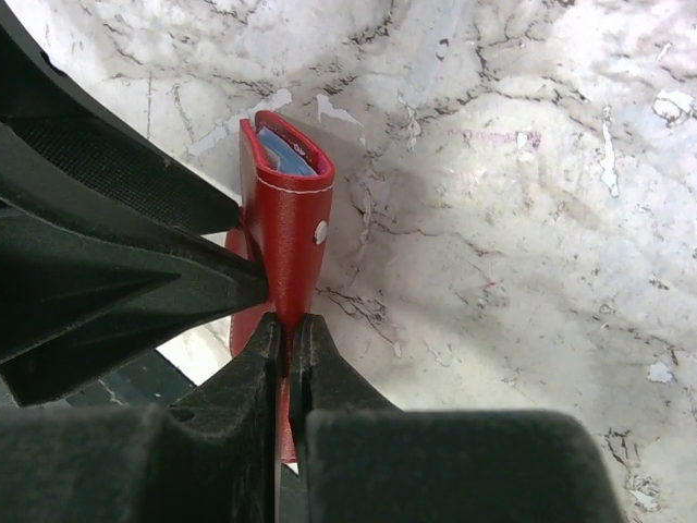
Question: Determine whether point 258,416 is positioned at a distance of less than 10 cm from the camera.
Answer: Yes.

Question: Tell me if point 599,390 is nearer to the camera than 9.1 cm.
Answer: No.

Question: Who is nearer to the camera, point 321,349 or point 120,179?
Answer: The closer one is point 321,349.

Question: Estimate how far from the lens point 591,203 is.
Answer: I'd say 13.5 cm.

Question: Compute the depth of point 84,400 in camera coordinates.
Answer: 34.4 cm from the camera.

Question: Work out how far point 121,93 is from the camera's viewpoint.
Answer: 21.9 cm, roughly.

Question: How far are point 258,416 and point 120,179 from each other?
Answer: Somewhere around 11.1 cm.

